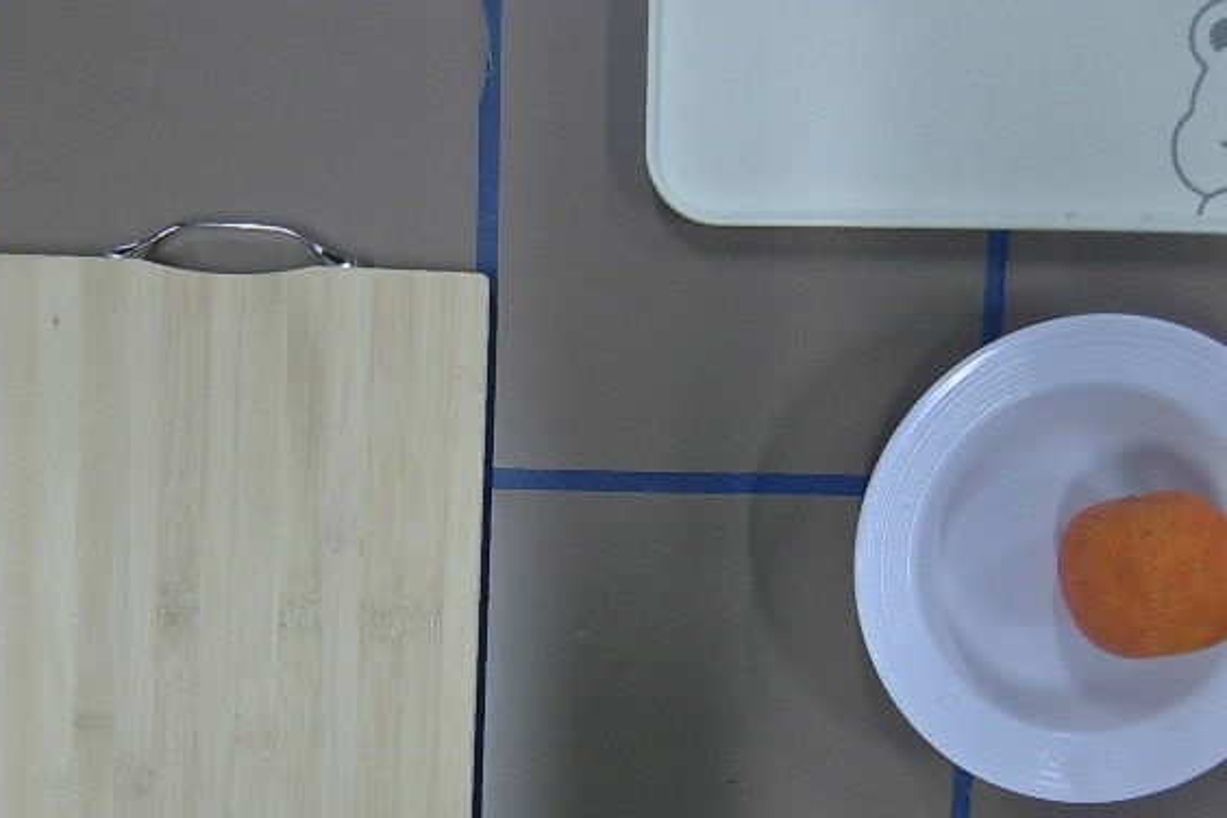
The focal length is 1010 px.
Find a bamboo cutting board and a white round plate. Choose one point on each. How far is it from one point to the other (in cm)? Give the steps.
Bamboo cutting board: at (222, 468), depth ≈ 46.3 cm
White round plate: at (1080, 412), depth ≈ 46.2 cm
Difference in the image plane ≈ 39.4 cm
Depth difference = 46.3 − 46.2 = 0.1 cm
Distance = √(difference in the image plane² + depth difference²) = √(39.4² + 0.1²) = 39.4 cm
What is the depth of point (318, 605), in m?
0.469
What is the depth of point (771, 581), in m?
0.486
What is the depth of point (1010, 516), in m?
0.478
